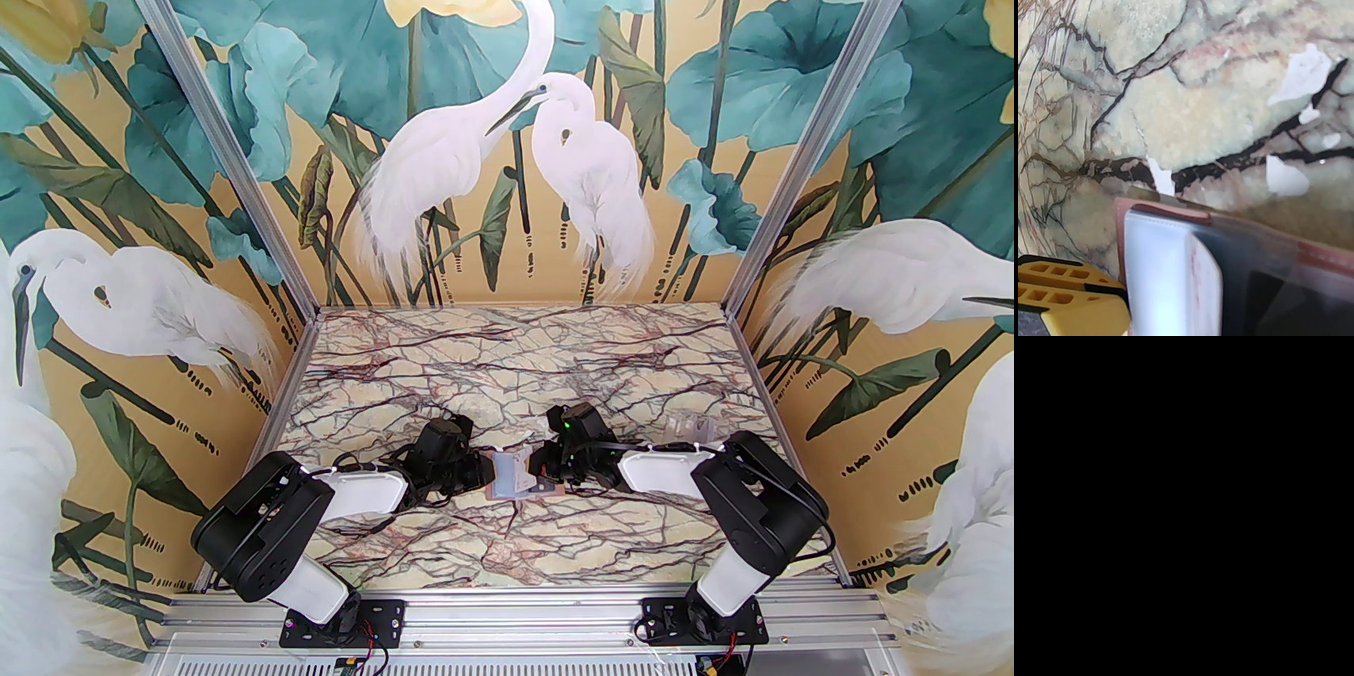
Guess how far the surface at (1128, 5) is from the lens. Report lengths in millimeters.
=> Maybe 167 millimetres.
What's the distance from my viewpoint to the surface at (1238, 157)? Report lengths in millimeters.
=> Around 111 millimetres.
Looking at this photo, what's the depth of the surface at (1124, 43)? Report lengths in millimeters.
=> Roughly 169 millimetres from the viewpoint.
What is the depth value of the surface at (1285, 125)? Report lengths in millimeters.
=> The depth is 97 millimetres.
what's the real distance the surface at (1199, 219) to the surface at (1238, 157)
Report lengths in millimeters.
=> My estimate is 26 millimetres.
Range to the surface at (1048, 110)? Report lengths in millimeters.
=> Maybe 263 millimetres.
